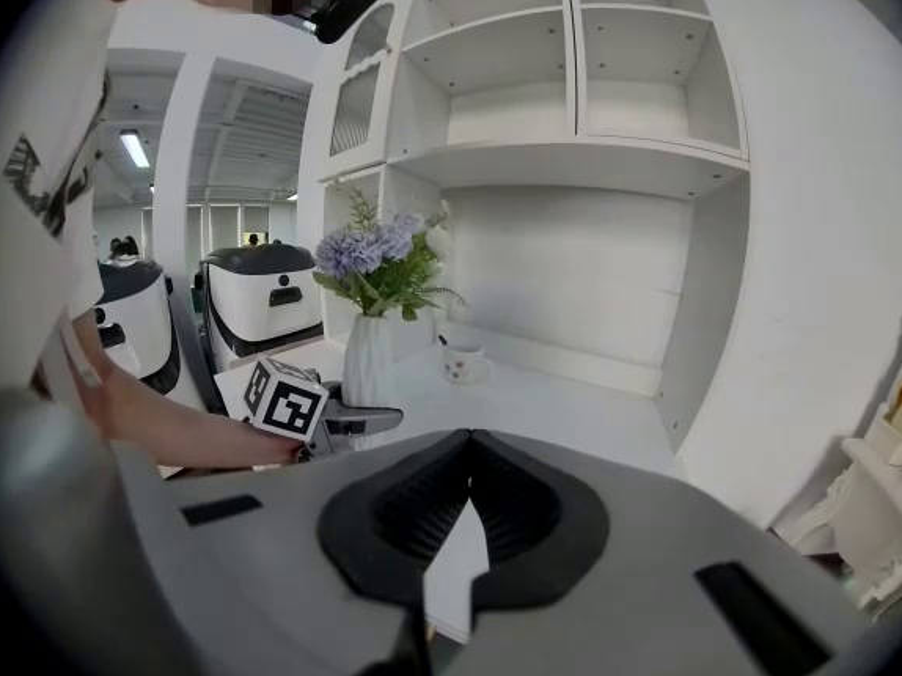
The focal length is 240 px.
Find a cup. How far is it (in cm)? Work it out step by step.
Position in the image: (465, 365)
Edges: (443, 364), (492, 364)
Apparent size = 492 - 443 = 49 px
Actual size ~ 11.4 cm
Depth = focal length * actual size / apparent size = 240 * 11.4 / 49 = 55.8 cm
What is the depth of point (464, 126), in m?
0.591
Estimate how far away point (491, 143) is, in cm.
36.1
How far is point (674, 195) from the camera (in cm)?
41.1
